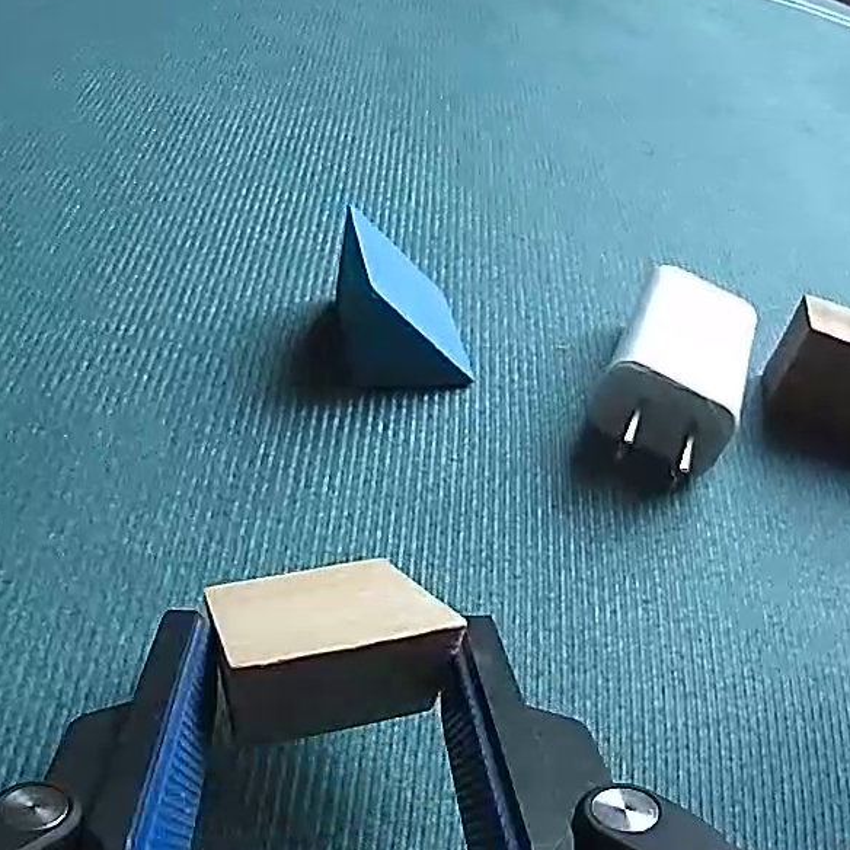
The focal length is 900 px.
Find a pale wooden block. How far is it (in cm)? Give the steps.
Location: (323, 649)
Endpoints: (222, 667), (465, 627)
Size in the image = √((465 − 222)² + (667 − 627)²) = 246 px
True size ≈ 3.2 cm
Depth = focal length × true size ÷ size in the image = 900 × 3.2 ÷ 246 = 11.7 cm
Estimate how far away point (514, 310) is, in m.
0.21
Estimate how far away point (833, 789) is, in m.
0.14
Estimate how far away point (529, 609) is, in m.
0.16
